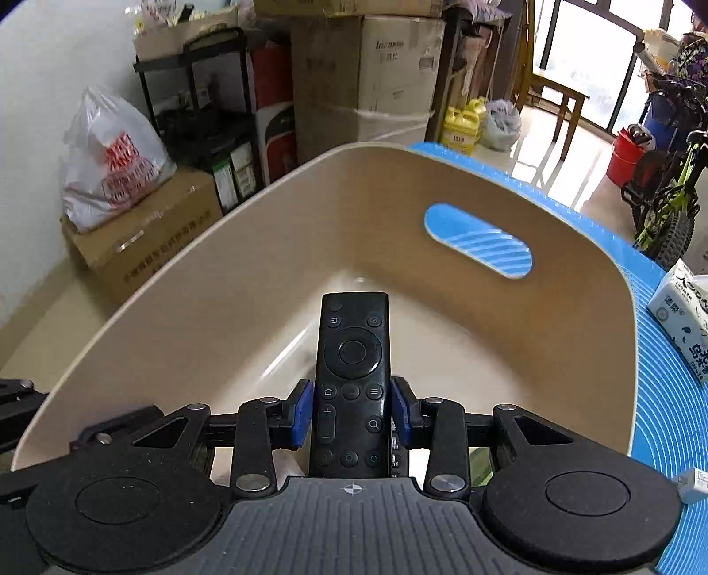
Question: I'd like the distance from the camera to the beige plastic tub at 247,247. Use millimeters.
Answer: 165

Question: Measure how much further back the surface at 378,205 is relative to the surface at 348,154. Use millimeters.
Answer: 35

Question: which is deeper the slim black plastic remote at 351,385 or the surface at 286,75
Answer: surface at 286,75

